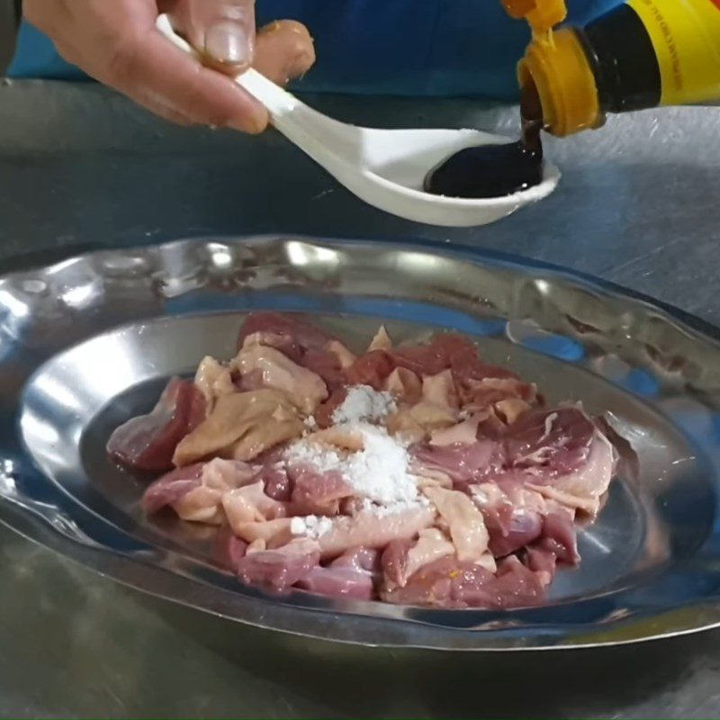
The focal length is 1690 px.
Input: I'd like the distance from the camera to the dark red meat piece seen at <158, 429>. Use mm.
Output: Around 560 millimetres.
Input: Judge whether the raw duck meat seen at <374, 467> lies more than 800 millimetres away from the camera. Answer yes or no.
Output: No.
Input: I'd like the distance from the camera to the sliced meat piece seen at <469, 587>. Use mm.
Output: Around 508 millimetres.
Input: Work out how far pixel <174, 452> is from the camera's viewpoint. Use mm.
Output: Around 556 millimetres.
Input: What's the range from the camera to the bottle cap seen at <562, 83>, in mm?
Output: Around 551 millimetres.
